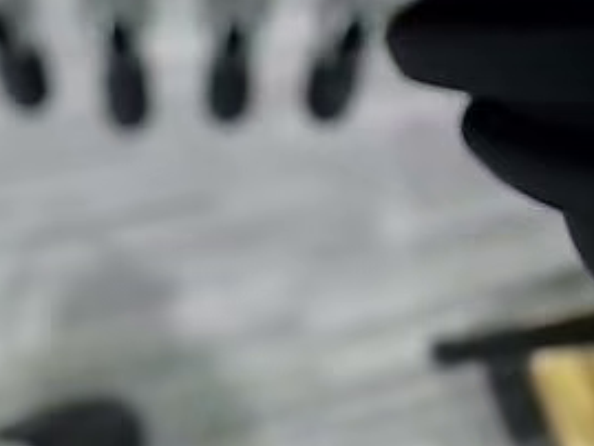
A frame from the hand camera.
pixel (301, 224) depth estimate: 65.9 cm.
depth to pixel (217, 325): 60.1 cm.
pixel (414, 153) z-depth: 72.6 cm.
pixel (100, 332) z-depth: 56.5 cm.
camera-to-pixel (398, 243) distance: 68.7 cm.
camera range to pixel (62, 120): 61.4 cm.
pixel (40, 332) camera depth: 54.9 cm.
